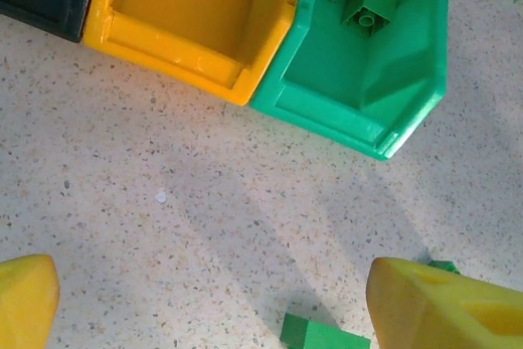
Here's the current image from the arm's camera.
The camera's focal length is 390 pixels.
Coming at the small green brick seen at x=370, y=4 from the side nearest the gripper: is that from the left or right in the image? left
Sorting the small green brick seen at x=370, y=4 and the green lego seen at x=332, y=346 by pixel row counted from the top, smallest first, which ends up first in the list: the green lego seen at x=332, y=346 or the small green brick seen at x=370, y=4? the small green brick
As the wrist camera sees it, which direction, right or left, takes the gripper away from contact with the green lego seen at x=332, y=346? left
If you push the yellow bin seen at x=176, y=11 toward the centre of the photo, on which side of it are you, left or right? left
